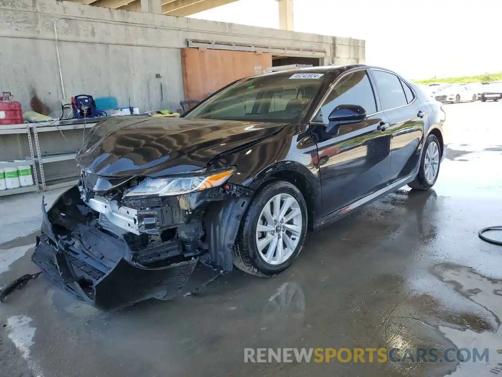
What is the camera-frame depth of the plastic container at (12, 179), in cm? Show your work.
Opposite edges: (9, 166), (13, 188)
True span parallel to the image plane ≈ 32.6 cm
Span in pixels = √((13 − 9)² + (188 − 166)²) = 22 px
Focal length ≈ 380 px
Distance = focal length × true span / span in pixels = 380 × 32.6 / 22 = 563.1 cm
